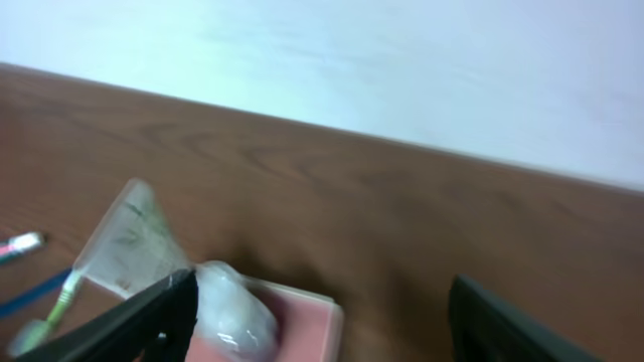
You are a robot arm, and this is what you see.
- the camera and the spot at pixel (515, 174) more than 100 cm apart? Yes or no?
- no
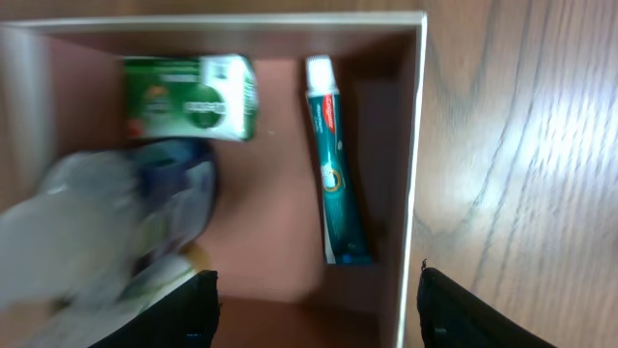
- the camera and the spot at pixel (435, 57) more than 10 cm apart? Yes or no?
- yes
